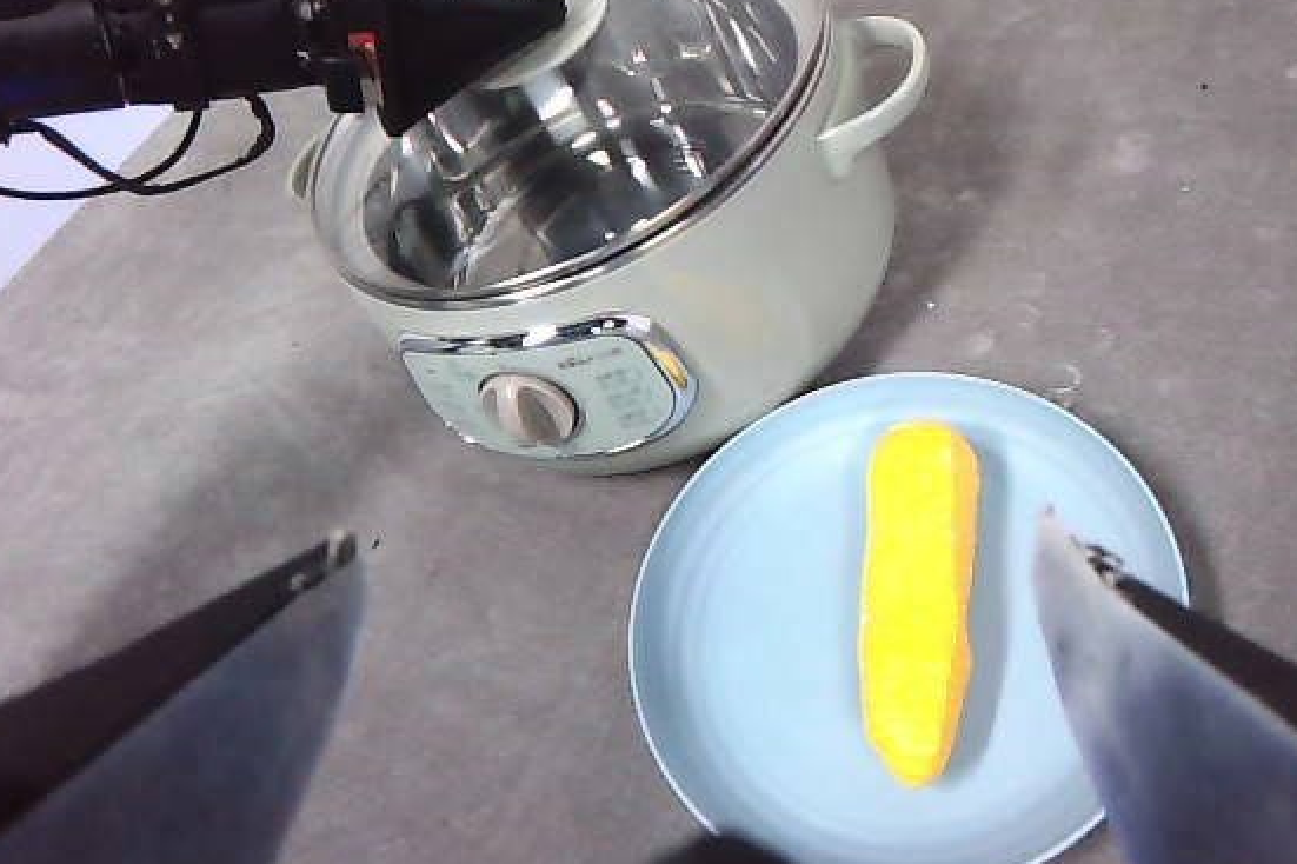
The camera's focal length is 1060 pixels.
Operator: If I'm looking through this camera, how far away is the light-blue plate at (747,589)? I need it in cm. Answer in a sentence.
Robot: Seen from the camera, the light-blue plate at (747,589) lies at a depth of 42.5 cm.
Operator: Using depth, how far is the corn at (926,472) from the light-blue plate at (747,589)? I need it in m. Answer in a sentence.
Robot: Measured point to point, the corn at (926,472) and the light-blue plate at (747,589) are 0.090 m apart.
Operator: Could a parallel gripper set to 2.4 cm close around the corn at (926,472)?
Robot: no
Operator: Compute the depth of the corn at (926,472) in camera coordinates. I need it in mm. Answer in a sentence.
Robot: The z-distance from the camera to the corn at (926,472) is 388 mm.
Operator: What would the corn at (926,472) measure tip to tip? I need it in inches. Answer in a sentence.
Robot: In the real world, the longest dimension of the corn at (926,472) is about 5.0 in.
